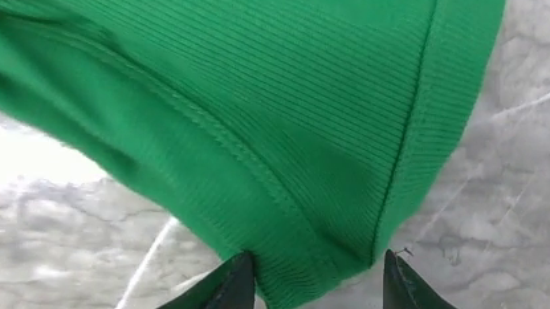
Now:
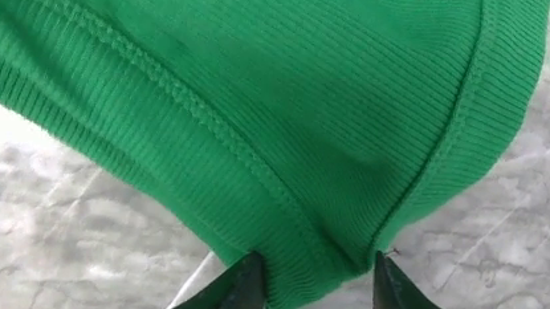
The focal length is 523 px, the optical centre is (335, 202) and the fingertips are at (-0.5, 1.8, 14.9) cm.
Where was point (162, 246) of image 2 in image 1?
[104, 241]
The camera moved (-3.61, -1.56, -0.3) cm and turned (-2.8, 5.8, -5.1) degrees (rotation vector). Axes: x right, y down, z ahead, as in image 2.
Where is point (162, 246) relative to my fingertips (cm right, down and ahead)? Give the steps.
In image 1: (104, 241)
Lens distortion: small
With the camera's turn undone = (104, 241) rotated by (2.8, -5.8, 5.1) degrees = (36, 193)
Parallax in x = 36 − 162 = -126 px
Pixels from centre = 36 − 335 = -299 px
Depth = (focal length × move right − pixels from centre × move ahead) ÷ parallax = (523 × (-3.61) − (-299) × (-0.3)) ÷ (-126) = (-1888.03 − 89.7) ÷ (-126) = -1977.73 ÷ (-126) = 15.7 cm
Right of the camera = (x − centre x) × depth ÷ focal length = (162 − 335) × 15.7 ÷ 523 = -5.2 cm
Down from the camera = (y − centre y) × depth ÷ focal length = (246 − 202) × 15.7 ÷ 523 = 1.3 cm
From the fingertips = (right, down, depth) − fingertips = (-5.2, 1.3, 15.7) − (-0.5, 1.8, 14.9) = (-4.7, -0.5, 0.8) cm
Between the fingers? maybe
